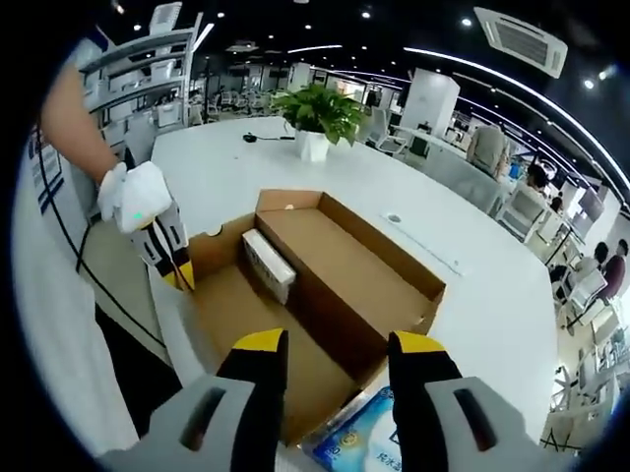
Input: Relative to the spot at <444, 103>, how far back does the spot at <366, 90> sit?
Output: approximately 149.6 cm
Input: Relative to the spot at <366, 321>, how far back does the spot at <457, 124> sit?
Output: approximately 434.1 cm
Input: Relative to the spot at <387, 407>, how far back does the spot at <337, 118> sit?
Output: approximately 52.8 cm
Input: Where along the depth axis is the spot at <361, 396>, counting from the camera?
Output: approximately 22.2 cm
